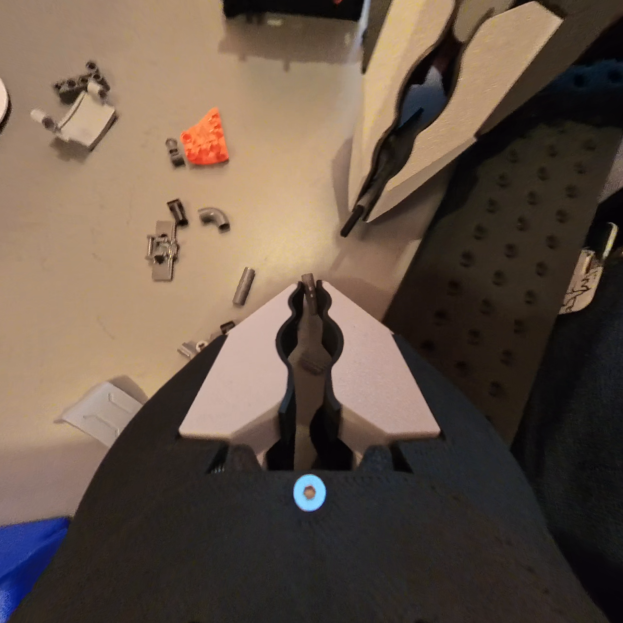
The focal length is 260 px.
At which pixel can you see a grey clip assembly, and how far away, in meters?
(163, 249), 0.164 meters

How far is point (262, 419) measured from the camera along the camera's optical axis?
0.218 feet

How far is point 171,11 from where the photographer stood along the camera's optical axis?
0.624ft

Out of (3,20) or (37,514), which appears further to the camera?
(3,20)

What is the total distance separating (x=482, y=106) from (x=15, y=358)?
275 mm

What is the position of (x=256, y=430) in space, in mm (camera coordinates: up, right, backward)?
(-30, -14, -66)

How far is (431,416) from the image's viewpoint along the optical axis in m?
0.067

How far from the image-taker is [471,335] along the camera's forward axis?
16.0 cm

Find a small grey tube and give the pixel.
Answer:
(308, 280)

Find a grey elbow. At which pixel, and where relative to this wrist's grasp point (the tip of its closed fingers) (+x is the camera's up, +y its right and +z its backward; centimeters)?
(214, 217), offset (4.5, -6.2, -1.6)

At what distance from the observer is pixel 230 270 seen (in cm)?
17.0

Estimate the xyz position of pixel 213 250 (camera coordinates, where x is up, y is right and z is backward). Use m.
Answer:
(0.040, -0.064, -0.171)

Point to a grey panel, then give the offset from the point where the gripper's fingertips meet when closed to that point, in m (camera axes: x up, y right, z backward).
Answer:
[101, 411], offset (-0.068, -0.110, 0.015)

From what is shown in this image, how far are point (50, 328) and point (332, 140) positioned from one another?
219 mm

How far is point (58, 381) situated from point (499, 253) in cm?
28.0

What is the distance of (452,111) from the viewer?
0.394ft

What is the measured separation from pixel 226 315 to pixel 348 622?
0.487 ft

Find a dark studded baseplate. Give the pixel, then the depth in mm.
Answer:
[499,269], 168 mm

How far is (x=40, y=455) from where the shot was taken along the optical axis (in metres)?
0.145

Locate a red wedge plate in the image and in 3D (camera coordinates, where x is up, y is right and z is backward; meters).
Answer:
[205,138], at (0.116, -0.071, -0.175)

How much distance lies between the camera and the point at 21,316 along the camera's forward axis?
15.4cm

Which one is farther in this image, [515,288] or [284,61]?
[284,61]

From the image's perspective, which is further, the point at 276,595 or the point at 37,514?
the point at 37,514
